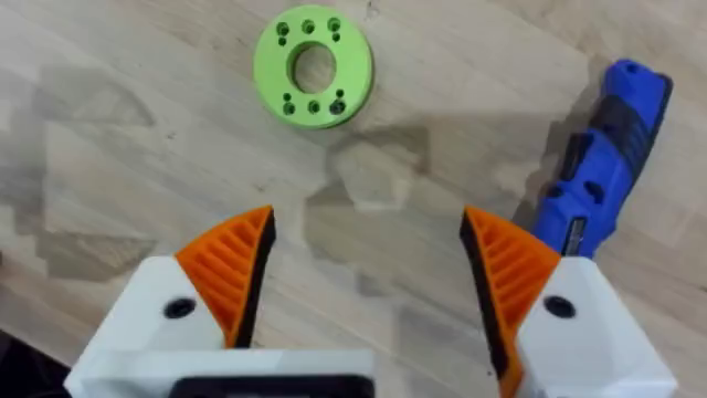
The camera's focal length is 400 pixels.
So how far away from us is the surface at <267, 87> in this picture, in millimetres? Roughly 296 millimetres
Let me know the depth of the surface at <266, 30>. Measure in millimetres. Roughly 290 millimetres
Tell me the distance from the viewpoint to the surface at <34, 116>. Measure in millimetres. Roughly 344 millimetres
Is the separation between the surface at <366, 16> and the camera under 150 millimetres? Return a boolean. False
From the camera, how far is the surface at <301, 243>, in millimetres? Roughly 343 millimetres
